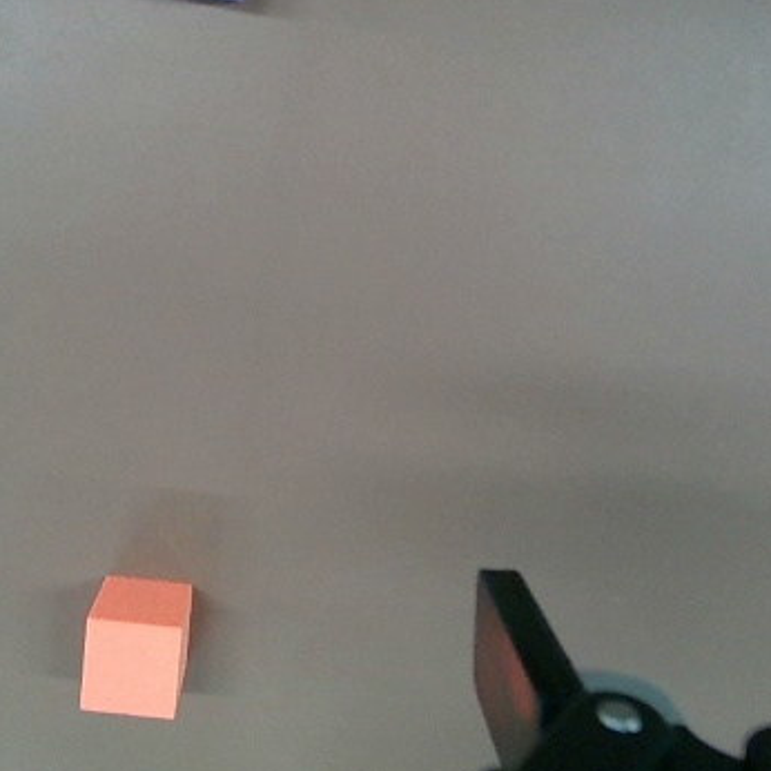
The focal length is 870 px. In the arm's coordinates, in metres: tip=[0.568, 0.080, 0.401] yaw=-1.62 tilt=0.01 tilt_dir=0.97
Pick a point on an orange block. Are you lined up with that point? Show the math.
Orange block: at (139, 622)
Spot straight below the gripper: (270, 294)
Offset right in the picture ≈ -0.084 m
Offset up in the picture ≈ -0.201 m
Picture right, in the arm's axes = (cos(yaw), sin(yaw)) = (cos(-1.62), sin(-1.62)) = (-0.049, -0.999)
Picture up, in the arm's axes = (-sin(yaw), cos(yaw)) = (0.999, -0.049)
Move = offset right · picture right + offset up · picture up = -0.084 · (-0.049, -0.999) + (-0.201) · (0.999, -0.049) = (-0.197, 0.094) m
Goal = tip + move = (0.568, 0.080) + (-0.197, 0.094) = (0.371, 0.174) m
Distance to move = √((-0.197)² + 0.094²) = 0.218 m
Lined up (within 0.02 m)? 0.218 ≥ 0.02, so no
